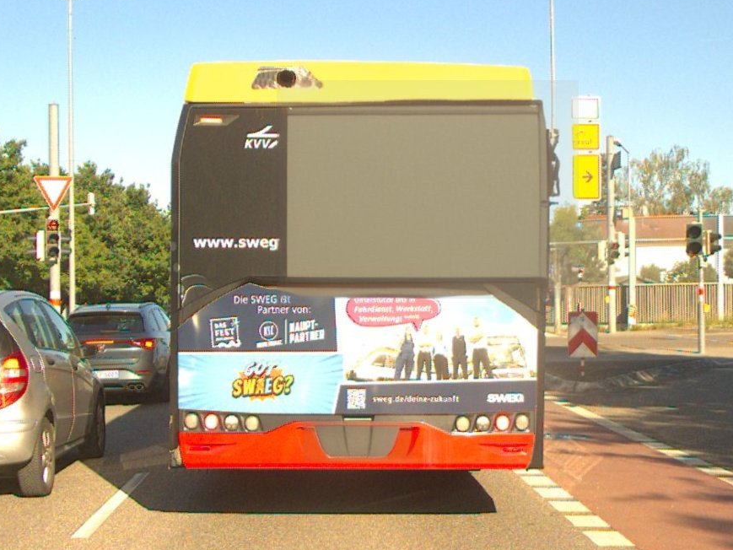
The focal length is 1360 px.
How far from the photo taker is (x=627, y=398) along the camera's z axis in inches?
811

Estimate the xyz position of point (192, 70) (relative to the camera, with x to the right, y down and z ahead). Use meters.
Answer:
(-1.17, -1.32, 9.20)

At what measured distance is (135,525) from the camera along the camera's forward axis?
360 inches

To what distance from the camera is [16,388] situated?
413 inches

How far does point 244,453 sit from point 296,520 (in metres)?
0.65

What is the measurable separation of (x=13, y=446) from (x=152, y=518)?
57.2 inches

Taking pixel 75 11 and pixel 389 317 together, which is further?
pixel 75 11

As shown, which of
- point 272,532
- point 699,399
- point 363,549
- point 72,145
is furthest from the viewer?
point 72,145

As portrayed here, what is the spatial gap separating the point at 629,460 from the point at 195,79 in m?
6.16

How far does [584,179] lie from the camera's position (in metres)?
30.9

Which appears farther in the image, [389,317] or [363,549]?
[389,317]

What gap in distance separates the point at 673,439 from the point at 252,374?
745cm

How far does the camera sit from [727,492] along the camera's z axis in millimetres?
10963

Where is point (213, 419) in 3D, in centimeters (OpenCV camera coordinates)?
(-102, 92, 906)

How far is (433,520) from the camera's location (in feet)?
31.1

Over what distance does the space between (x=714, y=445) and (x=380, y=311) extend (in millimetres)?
6439

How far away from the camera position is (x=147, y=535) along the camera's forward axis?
28.9 feet

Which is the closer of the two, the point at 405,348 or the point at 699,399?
the point at 405,348

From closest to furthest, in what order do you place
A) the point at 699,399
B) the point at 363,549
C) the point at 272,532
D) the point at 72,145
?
the point at 363,549 → the point at 272,532 → the point at 699,399 → the point at 72,145

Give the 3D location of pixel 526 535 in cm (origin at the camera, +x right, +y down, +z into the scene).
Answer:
(104, 161, 882)

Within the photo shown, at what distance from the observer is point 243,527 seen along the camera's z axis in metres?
9.13

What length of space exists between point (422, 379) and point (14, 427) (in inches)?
129

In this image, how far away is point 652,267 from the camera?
65.8 metres
